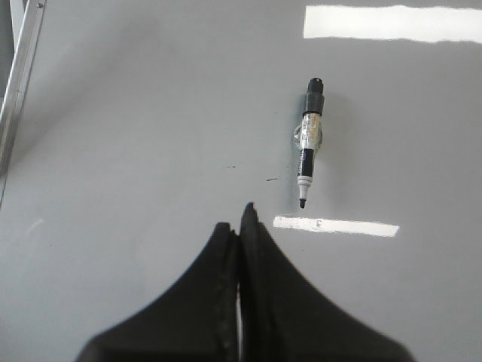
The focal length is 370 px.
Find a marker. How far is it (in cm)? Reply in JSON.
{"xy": [309, 139], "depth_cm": 36.9}
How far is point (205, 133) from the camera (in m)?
0.396
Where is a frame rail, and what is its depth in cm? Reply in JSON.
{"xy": [19, 84], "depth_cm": 40.4}
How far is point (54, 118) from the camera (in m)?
0.399
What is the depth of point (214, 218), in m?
0.374
